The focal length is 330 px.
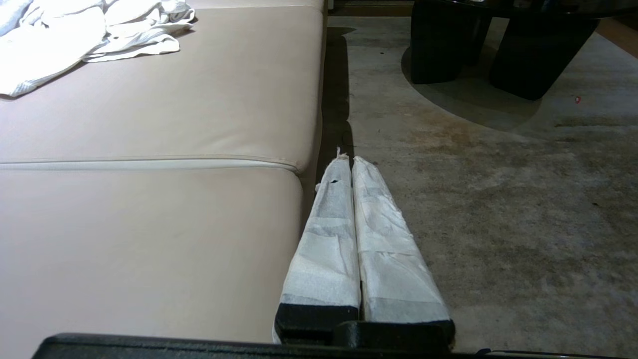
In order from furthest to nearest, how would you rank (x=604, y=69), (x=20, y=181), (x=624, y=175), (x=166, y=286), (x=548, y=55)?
(x=604, y=69) > (x=548, y=55) > (x=624, y=175) > (x=20, y=181) > (x=166, y=286)

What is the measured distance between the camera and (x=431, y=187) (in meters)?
1.046

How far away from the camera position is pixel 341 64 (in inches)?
66.40

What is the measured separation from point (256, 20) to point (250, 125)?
0.516 m

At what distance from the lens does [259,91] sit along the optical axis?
2.042 ft

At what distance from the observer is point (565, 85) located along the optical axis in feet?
4.819

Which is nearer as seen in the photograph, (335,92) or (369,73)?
(335,92)

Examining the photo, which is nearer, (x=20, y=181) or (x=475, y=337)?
(x=20, y=181)

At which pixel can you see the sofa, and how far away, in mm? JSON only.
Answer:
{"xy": [149, 124], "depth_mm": 557}

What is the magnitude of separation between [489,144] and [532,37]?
1.577ft

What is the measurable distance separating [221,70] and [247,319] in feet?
1.793

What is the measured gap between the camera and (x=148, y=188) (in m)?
0.449

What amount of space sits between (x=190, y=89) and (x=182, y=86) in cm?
2.4

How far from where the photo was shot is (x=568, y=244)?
0.879m

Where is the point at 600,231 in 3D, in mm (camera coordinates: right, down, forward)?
(800, 128, 902)

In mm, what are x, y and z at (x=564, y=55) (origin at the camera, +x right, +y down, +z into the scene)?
(951, -504, 1227)

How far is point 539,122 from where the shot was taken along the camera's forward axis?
1.267m

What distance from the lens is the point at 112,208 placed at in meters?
0.424
